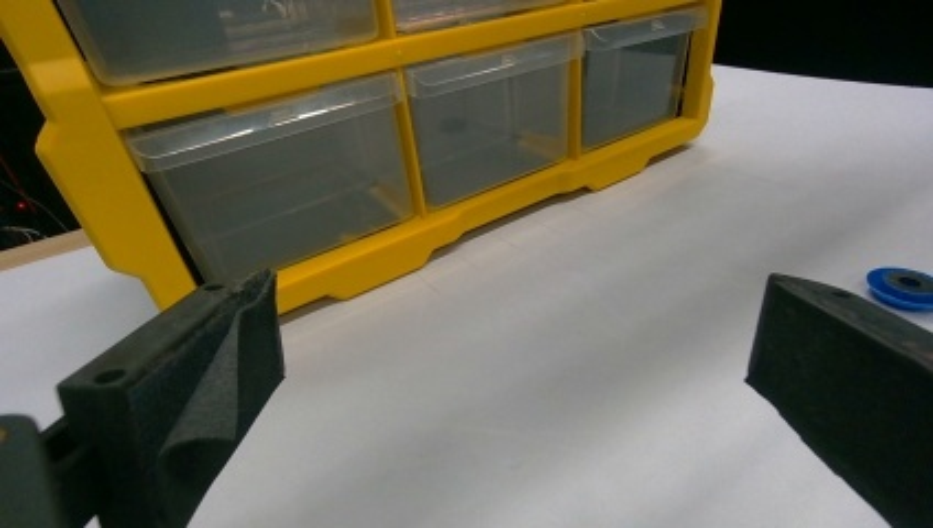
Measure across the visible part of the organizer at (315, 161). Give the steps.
Real size ≈ 35.4 cm
Edges: (40, 156), (659, 156)
Apparent size = 659 - 40 = 619 px
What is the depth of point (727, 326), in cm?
21.4
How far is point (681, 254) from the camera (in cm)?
26.6
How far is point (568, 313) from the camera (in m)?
0.23
